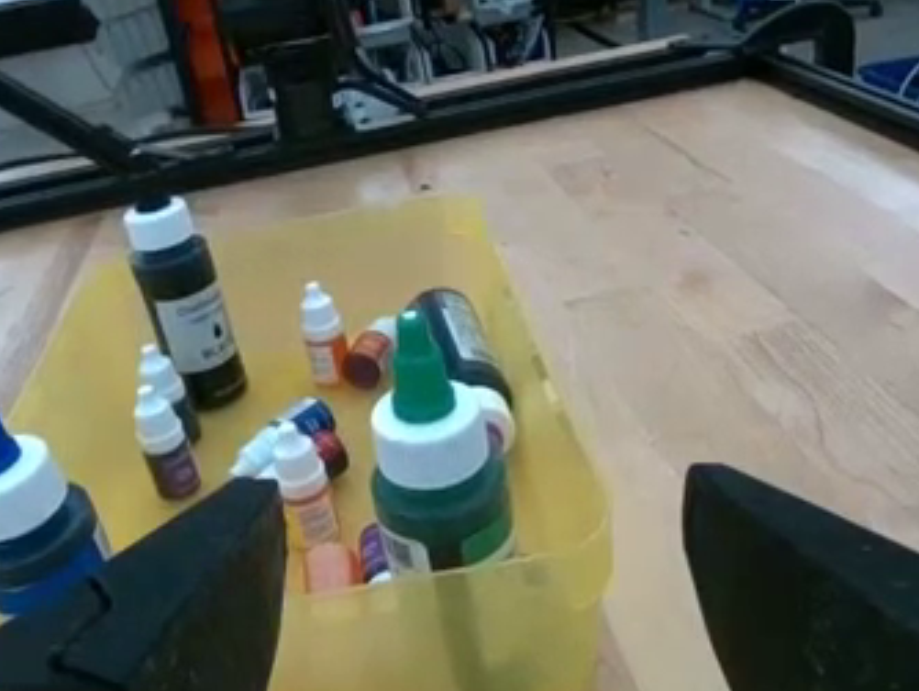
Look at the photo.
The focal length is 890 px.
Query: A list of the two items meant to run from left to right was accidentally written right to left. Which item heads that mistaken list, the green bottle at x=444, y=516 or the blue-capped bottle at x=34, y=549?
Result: The green bottle
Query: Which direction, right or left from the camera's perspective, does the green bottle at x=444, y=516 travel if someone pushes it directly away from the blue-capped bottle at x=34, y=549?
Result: Right
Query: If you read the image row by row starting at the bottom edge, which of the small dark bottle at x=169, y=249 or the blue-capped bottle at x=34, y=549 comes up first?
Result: The blue-capped bottle
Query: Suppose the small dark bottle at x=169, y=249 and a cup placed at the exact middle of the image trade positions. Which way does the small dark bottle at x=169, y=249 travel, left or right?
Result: Right
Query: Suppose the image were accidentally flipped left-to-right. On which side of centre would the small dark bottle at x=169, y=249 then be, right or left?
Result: Right
